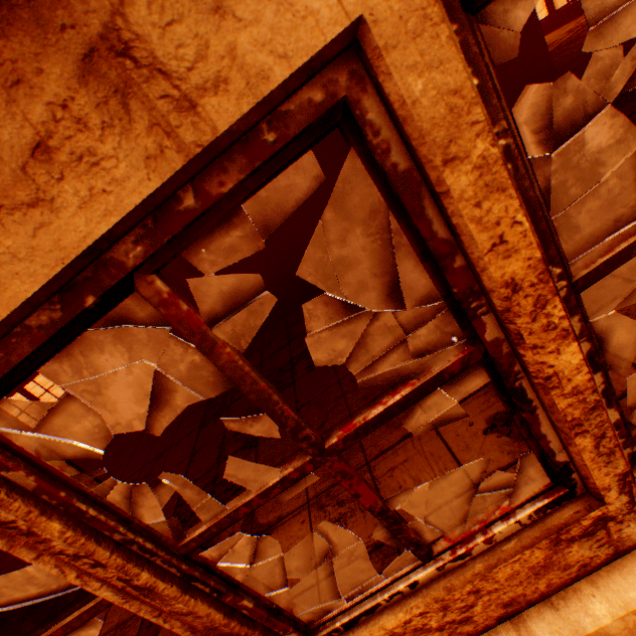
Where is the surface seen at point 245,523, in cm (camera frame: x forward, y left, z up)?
(269, 61, -172)

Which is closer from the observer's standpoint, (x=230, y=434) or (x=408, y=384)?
(x=408, y=384)

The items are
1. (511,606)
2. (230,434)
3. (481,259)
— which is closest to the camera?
(481,259)

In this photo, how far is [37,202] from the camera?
0.56m

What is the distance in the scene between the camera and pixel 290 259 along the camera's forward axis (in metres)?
8.21

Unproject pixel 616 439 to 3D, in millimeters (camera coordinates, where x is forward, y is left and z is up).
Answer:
(999, -928, -377)

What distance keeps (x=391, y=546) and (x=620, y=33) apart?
1042cm

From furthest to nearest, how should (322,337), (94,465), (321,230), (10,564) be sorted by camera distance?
(321,230) → (94,465) → (10,564) → (322,337)

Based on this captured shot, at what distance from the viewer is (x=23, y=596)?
4080mm

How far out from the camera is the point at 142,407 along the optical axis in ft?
24.3

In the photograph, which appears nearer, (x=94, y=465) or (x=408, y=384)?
(x=408, y=384)

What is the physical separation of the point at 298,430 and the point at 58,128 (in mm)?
827

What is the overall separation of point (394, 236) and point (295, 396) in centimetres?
347

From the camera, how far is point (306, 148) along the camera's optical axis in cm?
66

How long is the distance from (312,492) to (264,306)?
5.42 m

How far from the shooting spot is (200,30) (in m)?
0.50

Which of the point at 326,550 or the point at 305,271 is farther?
the point at 305,271

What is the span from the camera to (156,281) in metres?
0.71

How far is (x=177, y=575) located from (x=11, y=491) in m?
0.55

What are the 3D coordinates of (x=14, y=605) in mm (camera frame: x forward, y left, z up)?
(4050, 3794, -3594)

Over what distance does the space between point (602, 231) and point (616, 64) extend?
17.1 ft

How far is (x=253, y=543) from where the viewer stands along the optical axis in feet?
8.15

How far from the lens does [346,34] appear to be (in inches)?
21.1
